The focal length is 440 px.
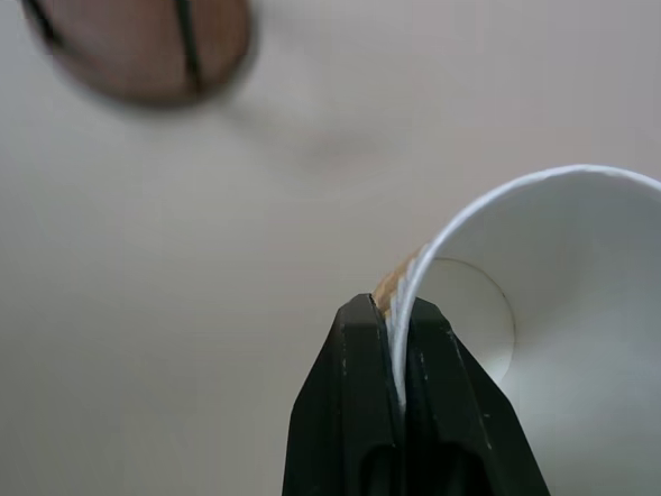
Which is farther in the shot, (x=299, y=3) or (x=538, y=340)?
(x=299, y=3)

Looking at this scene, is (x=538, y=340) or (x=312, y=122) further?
(x=312, y=122)

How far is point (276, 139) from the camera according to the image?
232mm

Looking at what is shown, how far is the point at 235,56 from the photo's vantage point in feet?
0.749

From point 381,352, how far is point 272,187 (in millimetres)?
172

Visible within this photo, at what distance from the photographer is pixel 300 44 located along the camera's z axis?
24.0cm

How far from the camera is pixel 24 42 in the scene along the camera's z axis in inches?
8.33

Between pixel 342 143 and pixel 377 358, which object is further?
pixel 342 143

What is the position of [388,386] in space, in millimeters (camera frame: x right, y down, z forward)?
(8, 20, 64)

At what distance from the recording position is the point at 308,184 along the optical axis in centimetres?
23.1

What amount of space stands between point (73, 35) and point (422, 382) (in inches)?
9.09

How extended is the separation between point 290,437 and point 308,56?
0.221 meters

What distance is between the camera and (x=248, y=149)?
22.8cm

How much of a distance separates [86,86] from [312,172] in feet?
0.382

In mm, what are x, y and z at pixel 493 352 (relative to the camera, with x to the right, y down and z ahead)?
(54, 35, 145)

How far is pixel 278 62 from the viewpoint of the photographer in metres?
0.236

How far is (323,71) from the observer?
0.789 ft

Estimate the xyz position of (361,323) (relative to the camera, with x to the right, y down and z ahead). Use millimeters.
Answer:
(5, 12, 72)

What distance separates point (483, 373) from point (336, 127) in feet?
0.632

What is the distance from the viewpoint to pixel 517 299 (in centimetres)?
13.9

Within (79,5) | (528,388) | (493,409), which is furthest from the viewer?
(79,5)

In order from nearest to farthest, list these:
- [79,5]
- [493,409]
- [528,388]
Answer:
[493,409], [528,388], [79,5]

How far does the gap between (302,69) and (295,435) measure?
0.216 meters
